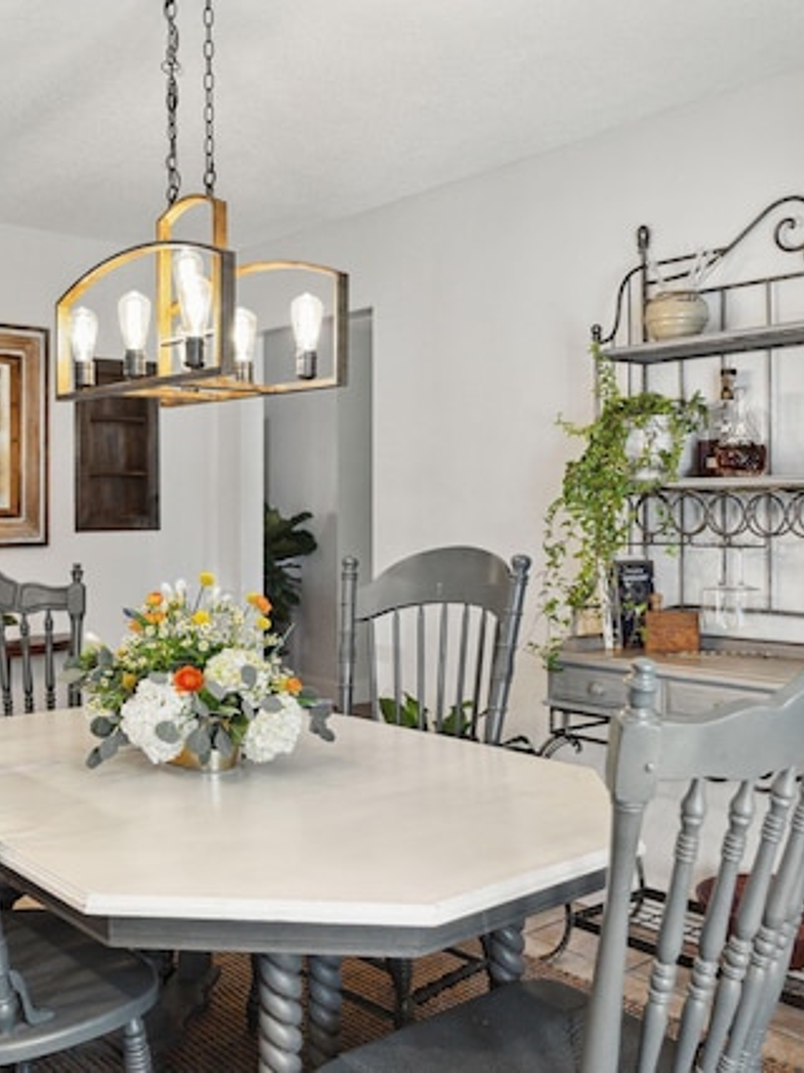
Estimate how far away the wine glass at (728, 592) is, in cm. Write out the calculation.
Edge pixels: (746, 546), (717, 629)
Actual span ≈ 24.7 cm
Apparent span = √((746 − 717)² + (629 − 546)²) = 88 px
Focal length ≈ 1140 px
Depth = focal length × actual span ÷ apparent span = 1140 × 24.7 ÷ 88 = 320.0 cm
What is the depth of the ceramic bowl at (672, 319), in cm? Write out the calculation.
Edge pixels: (643, 316), (710, 316)
Actual span ≈ 18.2 cm
Apparent span = 710 − 643 = 67 px
Depth = focal length × actual span ÷ apparent span = 1140 × 18.2 ÷ 67 = 309.7 cm
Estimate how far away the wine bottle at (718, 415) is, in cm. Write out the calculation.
Edge pixels: (724, 366), (704, 477)
Actual span ≈ 30.9 cm
Apparent span = √((724 − 704)² + (477 − 366)²) = 113 px
Depth = focal length × actual span ÷ apparent span = 1140 × 30.9 ÷ 113 = 311.7 cm
